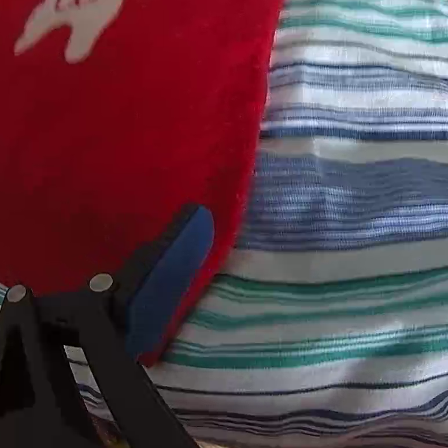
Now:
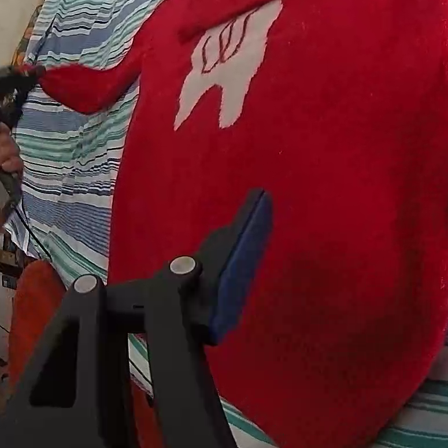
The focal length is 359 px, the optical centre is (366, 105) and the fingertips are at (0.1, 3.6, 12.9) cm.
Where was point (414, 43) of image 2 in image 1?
[238, 36]
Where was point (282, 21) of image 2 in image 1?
out of view
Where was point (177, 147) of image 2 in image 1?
[14, 70]
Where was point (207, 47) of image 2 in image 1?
out of view
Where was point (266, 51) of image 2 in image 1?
[121, 9]
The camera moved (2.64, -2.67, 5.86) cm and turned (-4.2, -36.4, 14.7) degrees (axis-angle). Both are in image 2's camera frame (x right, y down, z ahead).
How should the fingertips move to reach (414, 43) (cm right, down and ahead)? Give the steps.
Same point in image 1: (238, 36)
Lens distortion: too large to triangulate
Estimated depth: about 16.3 cm
Right of the camera = (x - centre x) * depth / focal length = (414 - 366) * 16.3 / 359 = 2.2 cm
Down from the camera = (y - centre y) * depth / focal length = (43 - 105) * 16.3 / 359 = -2.8 cm
Offset = (right, down, depth) - fingertips = (2.2, -2.8, 16.3) - (0.1, 3.6, 12.9) = (2.1, -6.4, 3.4) cm
If I closed now, would that point be between the fingertips? no
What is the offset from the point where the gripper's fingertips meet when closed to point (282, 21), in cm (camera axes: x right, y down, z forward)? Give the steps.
Same point in image 1: out of view, so can't triangulate
Estimated depth: about 23.6 cm
Right of the camera: about -5.7 cm
Down from the camera: about -5.8 cm
Offset = (right, down, depth) - fingertips = (-5.7, -5.8, 23.6) - (0.1, 3.6, 12.9) = (-5.8, -9.4, 10.7) cm
If I closed now, would that point be between the fingertips? no
